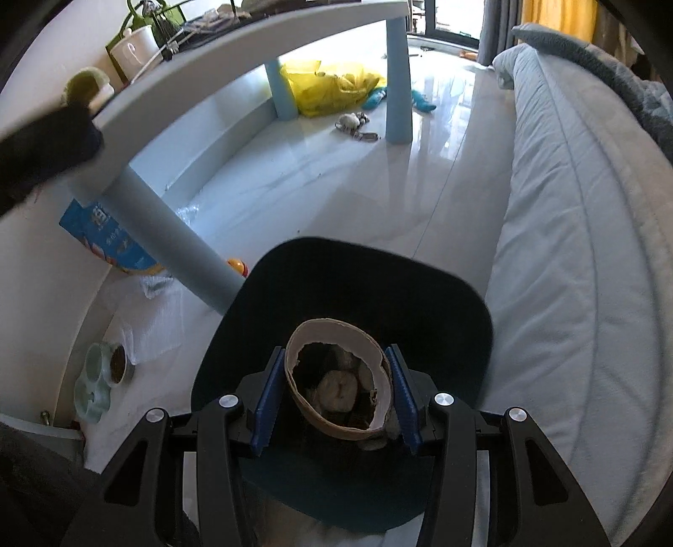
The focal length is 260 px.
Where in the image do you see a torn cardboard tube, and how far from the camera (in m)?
(339, 379), 0.401 m

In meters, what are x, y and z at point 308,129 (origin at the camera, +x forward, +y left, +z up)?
(0.782, 0.097, 0.539)

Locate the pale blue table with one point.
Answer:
(261, 46)

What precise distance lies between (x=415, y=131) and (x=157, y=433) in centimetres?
91.2

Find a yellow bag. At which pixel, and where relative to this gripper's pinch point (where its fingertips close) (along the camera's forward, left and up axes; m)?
(332, 88), offset (0.596, 0.012, 0.730)

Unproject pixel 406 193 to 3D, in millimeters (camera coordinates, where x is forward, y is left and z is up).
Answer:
(604, -178, 228)

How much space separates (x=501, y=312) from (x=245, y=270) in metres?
0.514

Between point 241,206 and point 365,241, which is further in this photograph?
point 241,206

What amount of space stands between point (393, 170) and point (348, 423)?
61.4 centimetres

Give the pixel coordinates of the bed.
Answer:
(589, 253)

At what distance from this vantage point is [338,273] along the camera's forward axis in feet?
0.884

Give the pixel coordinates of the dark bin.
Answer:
(442, 303)

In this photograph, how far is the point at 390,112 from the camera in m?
0.619

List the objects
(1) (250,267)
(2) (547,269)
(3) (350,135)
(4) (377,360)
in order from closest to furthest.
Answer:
(4) (377,360) → (2) (547,269) → (1) (250,267) → (3) (350,135)

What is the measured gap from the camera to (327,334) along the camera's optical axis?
126 mm

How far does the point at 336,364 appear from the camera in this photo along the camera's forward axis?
0.432 metres

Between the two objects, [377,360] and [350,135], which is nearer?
[377,360]

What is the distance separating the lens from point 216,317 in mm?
530

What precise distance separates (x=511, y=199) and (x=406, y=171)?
0.388 meters

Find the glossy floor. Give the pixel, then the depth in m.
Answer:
(358, 189), 0.630 m

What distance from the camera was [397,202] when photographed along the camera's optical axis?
1.957ft

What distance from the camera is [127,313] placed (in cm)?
56.9

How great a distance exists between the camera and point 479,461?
11.3 cm
